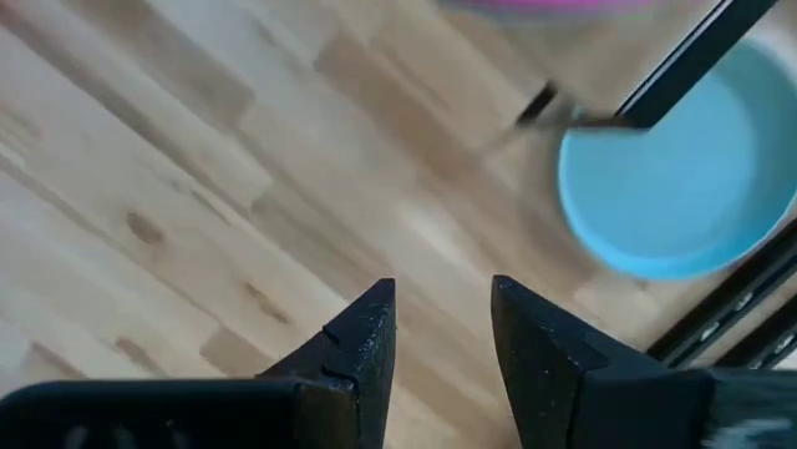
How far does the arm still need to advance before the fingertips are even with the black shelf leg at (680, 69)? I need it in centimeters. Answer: 5 centimeters
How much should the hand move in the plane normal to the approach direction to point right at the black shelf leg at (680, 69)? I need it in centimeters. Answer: Right: 8 centimeters / up: 6 centimeters
